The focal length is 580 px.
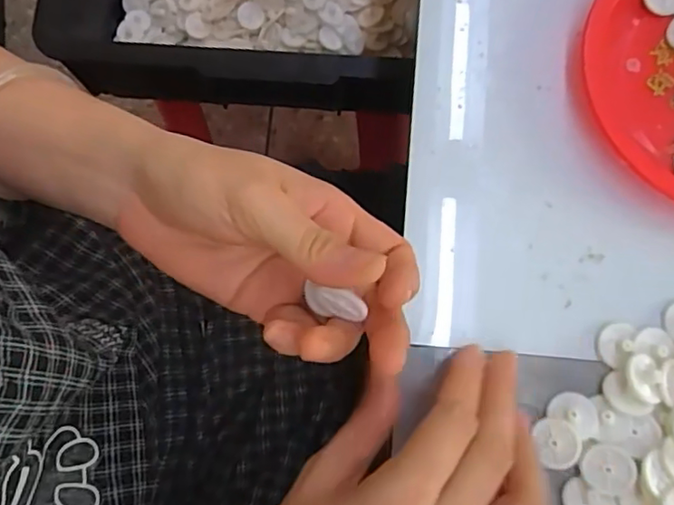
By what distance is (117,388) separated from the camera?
0.30 m

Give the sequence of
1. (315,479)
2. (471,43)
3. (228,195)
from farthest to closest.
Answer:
(471,43)
(315,479)
(228,195)

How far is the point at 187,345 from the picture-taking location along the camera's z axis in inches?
15.27

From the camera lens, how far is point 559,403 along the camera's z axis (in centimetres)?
26.7

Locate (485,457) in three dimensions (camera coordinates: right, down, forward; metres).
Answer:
(0.057, 0.078, 0.223)

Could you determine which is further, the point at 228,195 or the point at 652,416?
the point at 652,416

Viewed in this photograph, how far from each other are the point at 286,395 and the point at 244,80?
21.9 centimetres

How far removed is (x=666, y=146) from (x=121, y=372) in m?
0.30

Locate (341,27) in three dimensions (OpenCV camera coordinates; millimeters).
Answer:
(3, -179, 464)

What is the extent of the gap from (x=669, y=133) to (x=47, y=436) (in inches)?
13.02

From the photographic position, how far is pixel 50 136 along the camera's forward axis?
25.8cm

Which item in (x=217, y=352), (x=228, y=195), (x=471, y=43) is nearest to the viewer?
(x=228, y=195)

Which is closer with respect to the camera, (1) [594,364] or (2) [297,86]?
(1) [594,364]

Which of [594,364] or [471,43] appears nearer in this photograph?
[594,364]

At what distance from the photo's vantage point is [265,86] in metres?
0.41

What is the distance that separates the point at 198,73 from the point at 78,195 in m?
0.18

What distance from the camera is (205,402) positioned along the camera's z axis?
14.97 inches

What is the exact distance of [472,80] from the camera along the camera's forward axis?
0.31 metres

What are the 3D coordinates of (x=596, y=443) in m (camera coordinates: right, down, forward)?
(0.115, 0.085, 0.260)

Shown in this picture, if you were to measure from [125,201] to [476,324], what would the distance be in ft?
0.56

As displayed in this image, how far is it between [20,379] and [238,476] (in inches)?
7.55

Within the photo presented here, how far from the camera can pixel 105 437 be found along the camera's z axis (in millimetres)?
288

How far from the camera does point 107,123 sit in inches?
9.99
